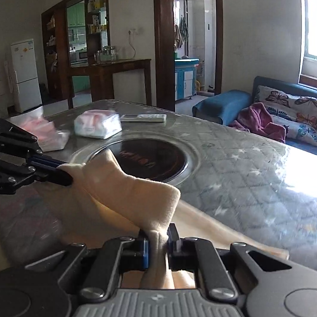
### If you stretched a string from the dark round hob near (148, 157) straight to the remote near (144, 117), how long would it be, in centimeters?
Looks like 25.1 cm.

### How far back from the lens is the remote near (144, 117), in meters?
Somewhere near 0.745 m.

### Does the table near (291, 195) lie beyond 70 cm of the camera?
No

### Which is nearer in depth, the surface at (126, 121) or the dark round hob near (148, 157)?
The dark round hob near (148, 157) is in front.

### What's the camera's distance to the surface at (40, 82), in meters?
Roughly 4.033 m from the viewpoint.

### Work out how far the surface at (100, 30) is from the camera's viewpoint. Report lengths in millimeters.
Close to 2942 mm.

